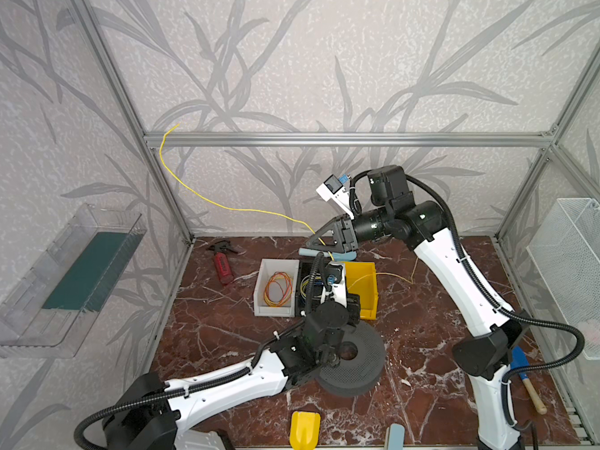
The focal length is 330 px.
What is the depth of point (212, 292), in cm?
108.5
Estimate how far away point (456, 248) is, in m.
0.55
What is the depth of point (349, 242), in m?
0.63
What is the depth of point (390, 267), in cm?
114.9
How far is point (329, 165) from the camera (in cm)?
106.2
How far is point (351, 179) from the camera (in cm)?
64.0
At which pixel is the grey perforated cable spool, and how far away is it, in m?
(367, 366), 0.847 m
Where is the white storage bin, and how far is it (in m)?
(276, 287), 1.015 m
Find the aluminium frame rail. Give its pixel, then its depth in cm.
(532, 140), 97.2 cm
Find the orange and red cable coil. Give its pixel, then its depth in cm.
(277, 291), 101.3 cm
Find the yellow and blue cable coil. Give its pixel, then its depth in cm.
(318, 284), 108.1 cm
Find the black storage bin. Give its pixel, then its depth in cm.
(304, 268), 104.3 cm
